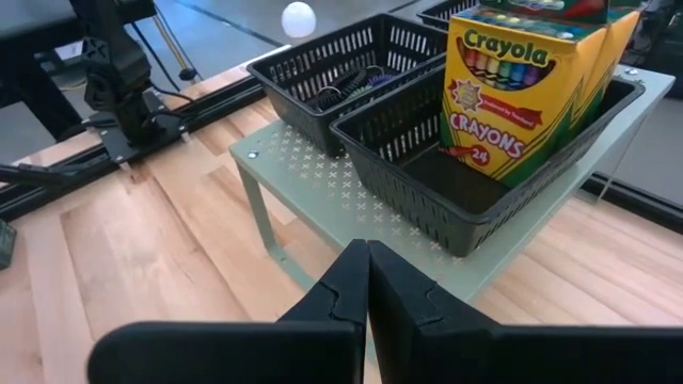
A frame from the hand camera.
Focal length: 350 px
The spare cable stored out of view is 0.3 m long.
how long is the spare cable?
The spare cable is 0.3 m long.
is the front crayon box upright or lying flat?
It's standing upright, leaning slightly in the basket.
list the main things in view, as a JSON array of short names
["crayon boxes", "black slotted baskets", "pale green perforated shelf", "wooden tabletop", "black robot gripper", "white ball-shaped object", "black jointed mount"]
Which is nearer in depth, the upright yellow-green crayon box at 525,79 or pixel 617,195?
the upright yellow-green crayon box at 525,79
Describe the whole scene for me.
A black gripper points at a pale green perforated shelf standing on a light wood tabletop. Black plastic baskets sit on the shelf, one holding yellow and green Crayola boxes and another holding some dark coiled items. A black jointed mount is fixed to the table's edge at the left, with a grey floor beyond.
